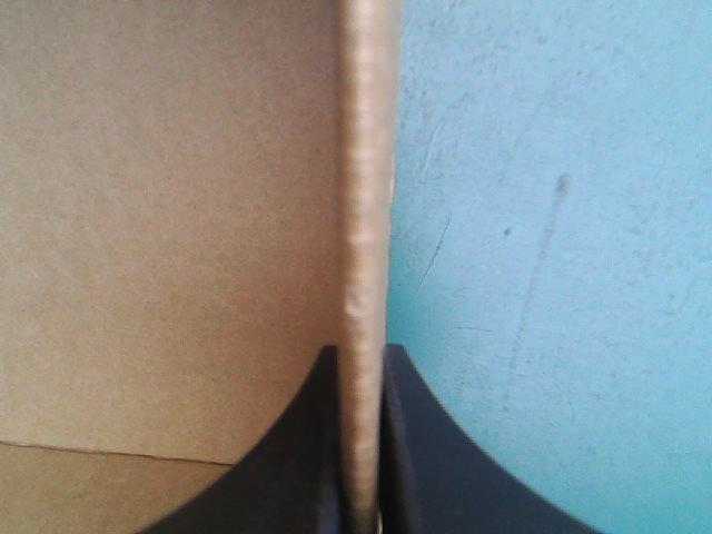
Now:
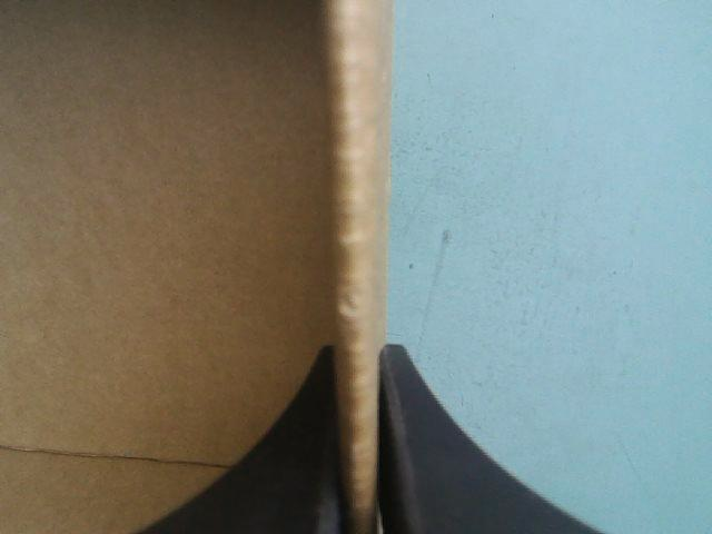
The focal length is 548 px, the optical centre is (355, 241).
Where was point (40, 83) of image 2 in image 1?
out of view
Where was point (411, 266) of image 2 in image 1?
[507, 231]
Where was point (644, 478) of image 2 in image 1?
out of view
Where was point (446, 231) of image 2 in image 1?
[563, 177]
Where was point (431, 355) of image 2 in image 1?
[531, 357]
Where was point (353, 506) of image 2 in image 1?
moved
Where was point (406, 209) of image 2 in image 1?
[503, 143]
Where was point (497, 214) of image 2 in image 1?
[644, 146]
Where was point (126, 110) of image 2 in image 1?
out of view
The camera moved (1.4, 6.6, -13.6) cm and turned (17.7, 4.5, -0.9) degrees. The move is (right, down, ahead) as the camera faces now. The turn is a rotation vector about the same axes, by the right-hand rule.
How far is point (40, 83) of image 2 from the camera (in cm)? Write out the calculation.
Same point in image 1: out of view, so can't triangulate
Depth by eye ≈ 15.2 cm
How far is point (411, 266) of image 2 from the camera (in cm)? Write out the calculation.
Same point in image 1: (507, 231)
Lens distortion: small
Corrected for the turn = (507, 231) rotated by (-17.7, -4.5, 0.9) degrees = (466, 406)
Shift in y = 406 - 266 = 140 px
Pixels from centre = 406 - 241 = 165 px
Depth = (focal length · move down - pixels from centre · move ahead) / shift = (548 · 6.6 - 165 · (-13.6)) / 140 = (3616.8 - (-2244)) / 140 = 5860.8 / 140 = 41.9 cm
